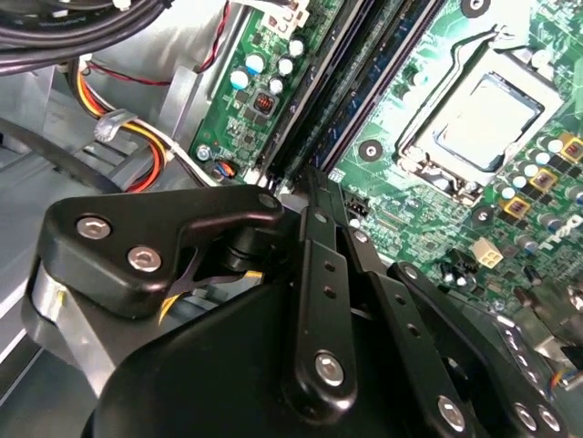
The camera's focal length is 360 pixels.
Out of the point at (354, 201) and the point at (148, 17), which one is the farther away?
point at (354, 201)
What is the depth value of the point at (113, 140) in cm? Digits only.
19.0
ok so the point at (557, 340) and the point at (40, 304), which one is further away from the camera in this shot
point at (557, 340)
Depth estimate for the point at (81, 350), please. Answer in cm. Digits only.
7.0
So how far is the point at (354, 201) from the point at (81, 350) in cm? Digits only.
14.9
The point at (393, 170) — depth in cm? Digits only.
18.8
